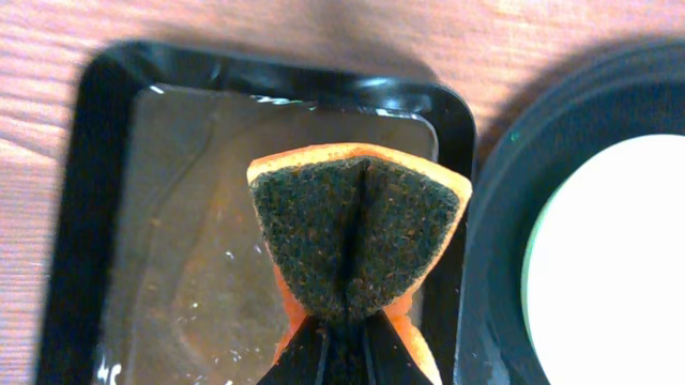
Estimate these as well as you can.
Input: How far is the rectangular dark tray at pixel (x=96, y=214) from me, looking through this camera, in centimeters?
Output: 16.8 centimeters
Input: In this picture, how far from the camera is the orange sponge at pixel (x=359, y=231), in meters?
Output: 0.086 meters
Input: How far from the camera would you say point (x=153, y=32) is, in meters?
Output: 0.193 meters
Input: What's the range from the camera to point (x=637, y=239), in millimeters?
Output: 212 millimeters
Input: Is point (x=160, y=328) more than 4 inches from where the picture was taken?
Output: Yes
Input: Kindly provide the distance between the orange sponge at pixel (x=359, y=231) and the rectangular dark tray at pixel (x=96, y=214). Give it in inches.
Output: 5.9 inches
